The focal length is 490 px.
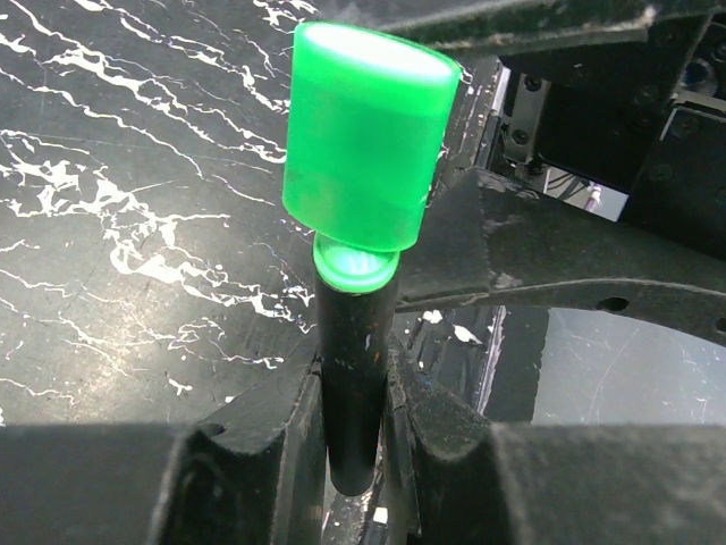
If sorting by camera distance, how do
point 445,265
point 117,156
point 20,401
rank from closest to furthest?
point 445,265
point 20,401
point 117,156

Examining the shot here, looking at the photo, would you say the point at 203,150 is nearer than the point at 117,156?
No

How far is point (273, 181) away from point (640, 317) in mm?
321

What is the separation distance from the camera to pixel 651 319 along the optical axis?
0.489 feet

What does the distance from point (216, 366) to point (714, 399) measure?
1.743 ft

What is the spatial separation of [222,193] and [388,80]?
1.136ft

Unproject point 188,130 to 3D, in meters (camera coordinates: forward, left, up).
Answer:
(0.398, 0.142, 0.116)

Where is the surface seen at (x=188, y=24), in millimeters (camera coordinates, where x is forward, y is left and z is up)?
(431, 154, 219)

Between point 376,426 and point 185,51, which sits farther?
point 185,51

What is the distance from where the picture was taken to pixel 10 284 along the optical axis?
31.4 centimetres

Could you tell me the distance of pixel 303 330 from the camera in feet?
1.246

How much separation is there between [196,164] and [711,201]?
35.0cm

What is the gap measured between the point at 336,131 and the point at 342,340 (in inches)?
1.54

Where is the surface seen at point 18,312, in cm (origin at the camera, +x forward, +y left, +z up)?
(31.0, 22.1, -2.6)

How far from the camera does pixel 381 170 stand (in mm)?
75

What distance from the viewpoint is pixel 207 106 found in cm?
41.1

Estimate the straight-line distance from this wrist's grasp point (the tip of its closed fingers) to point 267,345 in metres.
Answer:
0.230

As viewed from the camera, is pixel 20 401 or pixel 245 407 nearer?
pixel 245 407

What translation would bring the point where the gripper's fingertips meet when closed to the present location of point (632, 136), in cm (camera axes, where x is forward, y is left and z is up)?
(0.4, -8.7, 6.1)

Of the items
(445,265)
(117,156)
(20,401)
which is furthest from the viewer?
(117,156)

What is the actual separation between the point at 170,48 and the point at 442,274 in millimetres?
387

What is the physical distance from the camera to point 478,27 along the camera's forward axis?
0.081m

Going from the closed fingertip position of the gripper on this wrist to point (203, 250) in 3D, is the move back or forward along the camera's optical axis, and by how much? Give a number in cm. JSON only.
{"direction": "forward", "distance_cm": 22.1}

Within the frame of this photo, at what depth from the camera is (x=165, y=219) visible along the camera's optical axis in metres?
0.367

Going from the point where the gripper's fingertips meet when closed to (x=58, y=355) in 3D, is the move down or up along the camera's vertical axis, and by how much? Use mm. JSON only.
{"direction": "down", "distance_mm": 34}

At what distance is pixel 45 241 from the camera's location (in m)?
0.330

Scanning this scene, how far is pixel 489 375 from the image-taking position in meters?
0.430
